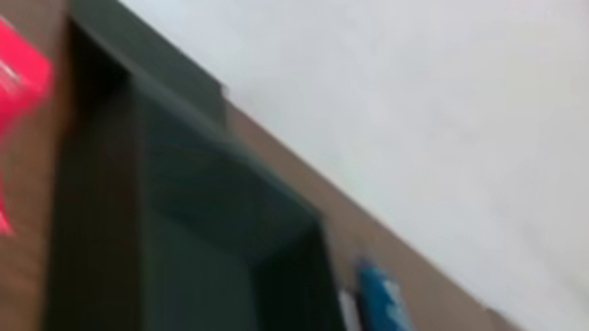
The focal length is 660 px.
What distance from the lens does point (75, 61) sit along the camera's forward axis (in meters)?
0.504

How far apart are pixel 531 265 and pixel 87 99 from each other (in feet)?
2.830

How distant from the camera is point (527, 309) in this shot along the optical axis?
120.6cm

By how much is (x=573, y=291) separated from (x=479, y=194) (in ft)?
1.238

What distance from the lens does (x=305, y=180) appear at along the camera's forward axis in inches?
29.98

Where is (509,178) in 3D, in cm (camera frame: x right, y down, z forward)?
(30.4, 2.1, 95.6)

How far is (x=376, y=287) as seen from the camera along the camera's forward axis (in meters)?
0.687

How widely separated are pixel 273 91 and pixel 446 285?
432mm

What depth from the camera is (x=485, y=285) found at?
1.130 meters

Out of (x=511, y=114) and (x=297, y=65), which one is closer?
(x=297, y=65)

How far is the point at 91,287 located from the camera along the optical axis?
32.4cm

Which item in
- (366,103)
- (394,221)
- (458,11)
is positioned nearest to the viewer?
(458,11)

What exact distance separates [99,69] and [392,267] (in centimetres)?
46.7

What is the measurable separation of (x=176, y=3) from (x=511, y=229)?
0.641 meters

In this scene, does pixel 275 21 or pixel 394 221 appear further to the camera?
pixel 394 221

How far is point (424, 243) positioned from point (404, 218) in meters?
0.074

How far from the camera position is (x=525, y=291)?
1.165 m

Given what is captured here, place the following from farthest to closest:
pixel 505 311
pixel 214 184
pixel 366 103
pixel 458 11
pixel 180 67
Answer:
pixel 505 311
pixel 366 103
pixel 458 11
pixel 180 67
pixel 214 184

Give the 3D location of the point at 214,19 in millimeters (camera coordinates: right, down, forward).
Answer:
(-82, -147, 685)

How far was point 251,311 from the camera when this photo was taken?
50.6 centimetres

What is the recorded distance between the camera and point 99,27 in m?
0.561

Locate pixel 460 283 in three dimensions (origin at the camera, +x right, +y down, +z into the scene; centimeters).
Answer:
(28.0, 20.1, 111.0)

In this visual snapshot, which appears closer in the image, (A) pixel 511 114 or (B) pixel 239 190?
(B) pixel 239 190
